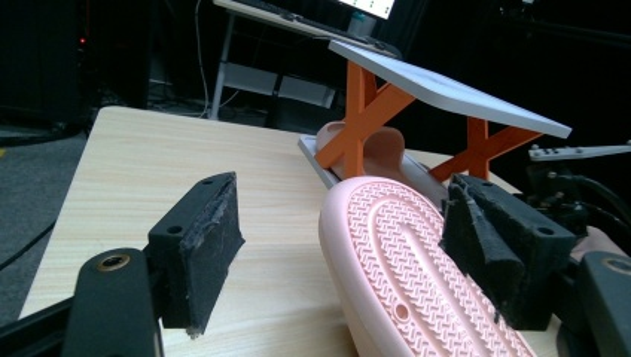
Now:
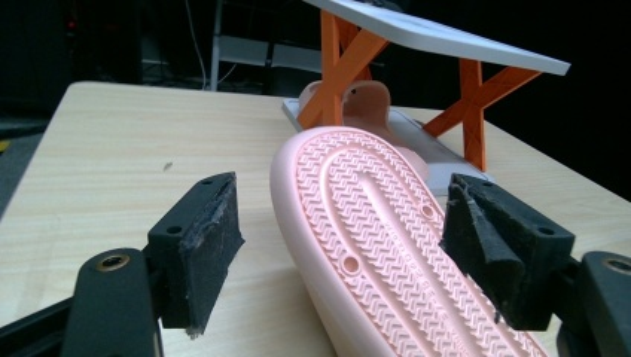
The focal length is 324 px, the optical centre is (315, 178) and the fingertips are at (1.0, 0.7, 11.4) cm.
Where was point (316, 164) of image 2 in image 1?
[364, 214]
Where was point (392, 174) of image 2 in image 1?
[428, 226]
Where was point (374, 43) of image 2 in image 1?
[402, 99]
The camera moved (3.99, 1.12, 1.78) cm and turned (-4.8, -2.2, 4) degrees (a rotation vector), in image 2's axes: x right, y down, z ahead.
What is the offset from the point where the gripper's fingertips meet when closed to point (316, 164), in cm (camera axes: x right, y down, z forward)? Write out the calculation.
In image 1: (364, 214)
Lens distortion: small
Without the rotation = (364, 214) rotated by (4.8, 2.2, -4) degrees = (378, 183)
Parallax in x = 378 - 316 = 62 px
Pixels from centre = 378 - 315 = 63 px
Depth = (focal length · move right - pixels from centre · move ahead) / parallax = (324 · 3.99 - 63 · 1.78) / 62 = (1292.76 - 112.14) / 62 = 1180.62 / 62 = 19.0 cm
Right of the camera = (x - centre x) · depth / focal length = (316 - 315) · 19.0 / 324 = 0.1 cm
Down from the camera = (y - centre y) · depth / focal length = (164 - 178) · 19.0 / 324 = -0.8 cm
Offset = (right, down, depth) - fingertips = (0.1, -0.8, 19.0) - (1.0, 0.7, 11.4) = (-0.9, -1.5, 7.6) cm
Between the fingers? no
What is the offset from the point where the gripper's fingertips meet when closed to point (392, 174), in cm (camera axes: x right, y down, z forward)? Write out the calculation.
In image 1: (428, 226)
Lens distortion: small
Without the rotation = (428, 226) rotated by (4.8, 2.2, -4) degrees = (443, 191)
Parallax in x = 443 - 392 = 51 px
Pixels from centre = 443 - 315 = 128 px
Depth = (focal length · move right - pixels from centre · move ahead) / parallax = (324 · 3.99 - 128 · 1.78) / 51 = (1292.76 - 227.84) / 51 = 1064.92 / 51 = 20.9 cm
Right of the camera = (x - centre x) · depth / focal length = (392 - 315) · 20.9 / 324 = 5.0 cm
Down from the camera = (y - centre y) · depth / focal length = (174 - 178) · 20.9 / 324 = -0.3 cm
Offset = (right, down, depth) - fingertips = (5.0, -0.3, 20.9) - (1.0, 0.7, 11.4) = (4.0, -1.0, 9.5) cm
Between the fingers? no
